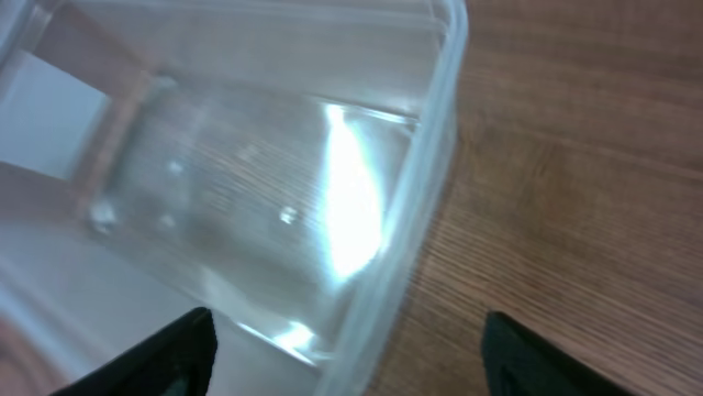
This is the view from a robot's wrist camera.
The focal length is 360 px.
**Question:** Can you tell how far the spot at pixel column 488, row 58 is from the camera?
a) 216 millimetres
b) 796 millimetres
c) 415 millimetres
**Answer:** a

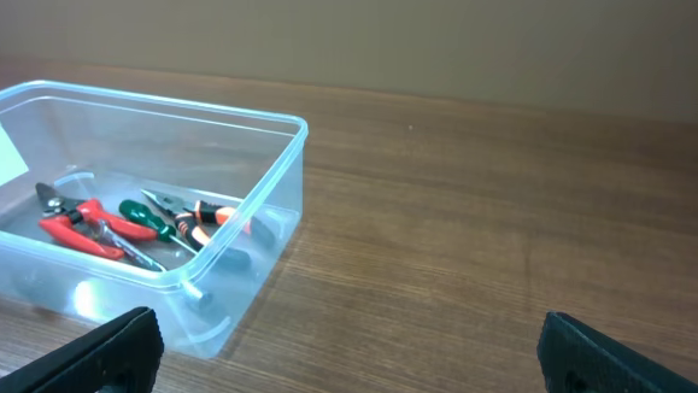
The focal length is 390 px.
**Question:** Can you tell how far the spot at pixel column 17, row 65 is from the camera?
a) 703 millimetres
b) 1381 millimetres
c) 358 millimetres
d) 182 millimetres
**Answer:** a

